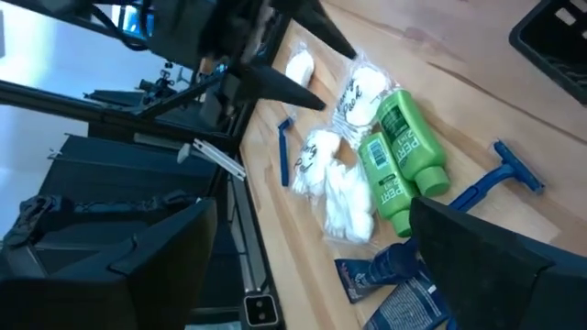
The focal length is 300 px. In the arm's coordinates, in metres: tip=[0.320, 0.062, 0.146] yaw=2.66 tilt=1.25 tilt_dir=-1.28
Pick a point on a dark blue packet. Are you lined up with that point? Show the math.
Dark blue packet: pixel (363, 274)
Where the gripper would land if lowered straight down: (553, 241)
Gap right in the picture ~ -0.130 m
Gap up in the picture ~ -0.014 m
Picture right, in the arm's axes = (cos(yaw), sin(yaw)) = (cos(2.66), sin(2.66)) = (-0.886, 0.463)
Picture up, in the arm's axes = (-sin(yaw), cos(yaw)) = (-0.463, -0.886)
Move = gap right * picture right + gap up * picture up = -0.130 * (-0.886, 0.463) + (-0.014) * (-0.463, -0.886) = (0.122, -0.048) m
New position = tip + move = (0.320, 0.062) + (0.122, -0.048) = (0.442, 0.014) m
Length of the move = sqrt(0.122**2 + (-0.048)**2) = 0.131 m
Lined up (within 0.02 m)? 0.131 >= 0.02, so no
